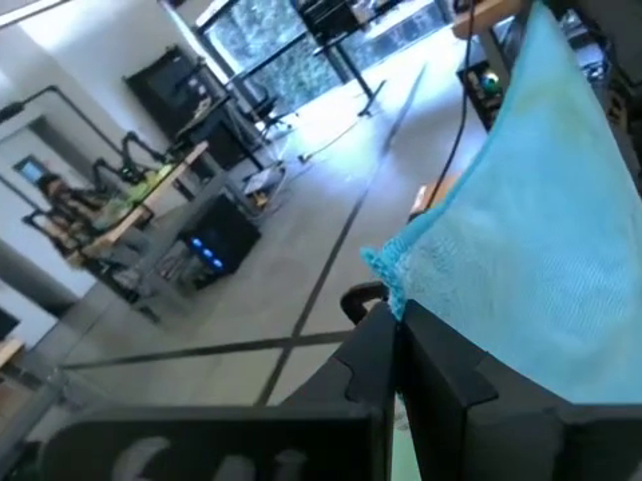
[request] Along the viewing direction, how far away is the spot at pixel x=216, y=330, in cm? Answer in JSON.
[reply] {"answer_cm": 327.1}
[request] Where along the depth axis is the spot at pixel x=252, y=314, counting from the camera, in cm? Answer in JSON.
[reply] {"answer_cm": 308.0}
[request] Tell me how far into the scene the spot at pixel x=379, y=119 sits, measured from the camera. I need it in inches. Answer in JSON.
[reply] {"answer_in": 181.3}
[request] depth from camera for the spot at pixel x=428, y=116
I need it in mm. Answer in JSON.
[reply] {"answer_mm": 3786}
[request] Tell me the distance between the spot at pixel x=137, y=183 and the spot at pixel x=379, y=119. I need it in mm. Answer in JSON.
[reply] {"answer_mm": 2484}
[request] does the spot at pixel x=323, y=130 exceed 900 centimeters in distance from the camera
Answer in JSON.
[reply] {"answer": false}
